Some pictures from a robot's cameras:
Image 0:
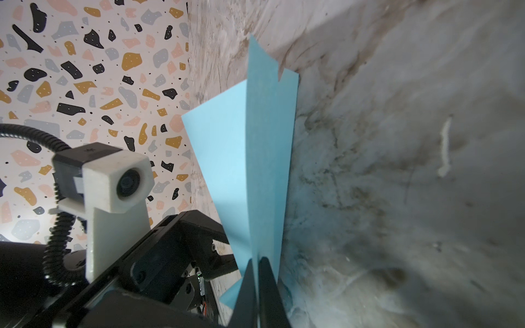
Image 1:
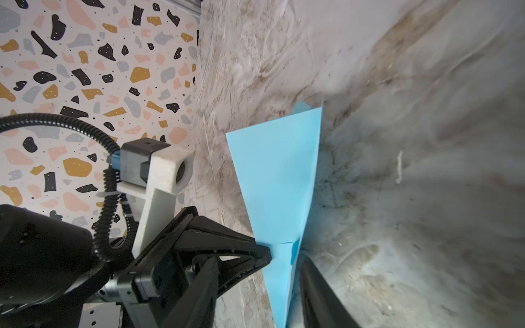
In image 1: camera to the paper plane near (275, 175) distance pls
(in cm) Close to 13.3 centimetres.
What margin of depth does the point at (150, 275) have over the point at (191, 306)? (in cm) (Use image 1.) The gap is 6.3 centimetres.
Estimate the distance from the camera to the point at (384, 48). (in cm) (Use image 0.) Roughly 7.8 centimetres from the viewpoint.
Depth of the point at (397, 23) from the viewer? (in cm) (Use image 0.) The depth is 7.3 centimetres.
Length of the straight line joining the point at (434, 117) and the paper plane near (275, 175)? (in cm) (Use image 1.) Approximately 9.3 centimetres.
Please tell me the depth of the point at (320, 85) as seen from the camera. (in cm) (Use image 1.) Approximately 16.1 centimetres.
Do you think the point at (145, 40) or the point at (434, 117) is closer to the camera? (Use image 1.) Closer: the point at (434, 117)
